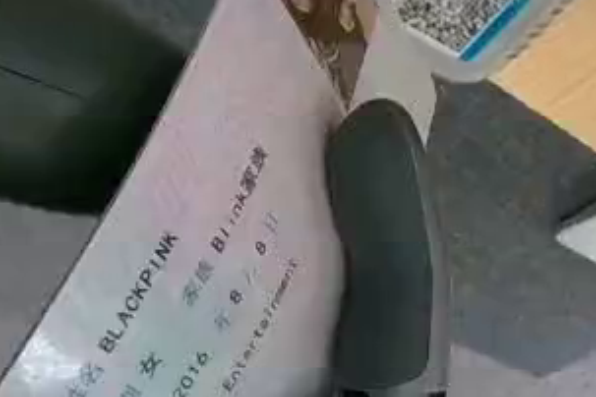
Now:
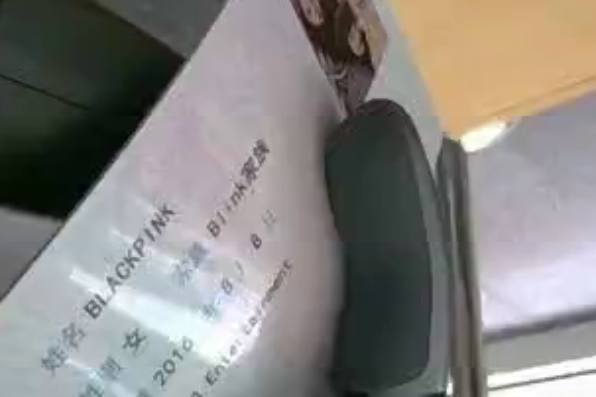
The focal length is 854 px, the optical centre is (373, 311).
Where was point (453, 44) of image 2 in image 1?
out of view
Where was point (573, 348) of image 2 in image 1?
out of view
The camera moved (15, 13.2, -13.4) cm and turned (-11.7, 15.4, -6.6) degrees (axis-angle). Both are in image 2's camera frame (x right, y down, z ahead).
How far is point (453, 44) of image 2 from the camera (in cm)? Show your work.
Match in image 1: out of view, so can't triangulate
Depth ≈ 56.7 cm
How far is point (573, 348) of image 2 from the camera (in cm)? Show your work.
Match in image 1: out of view, so can't triangulate
Depth ≈ 346.1 cm
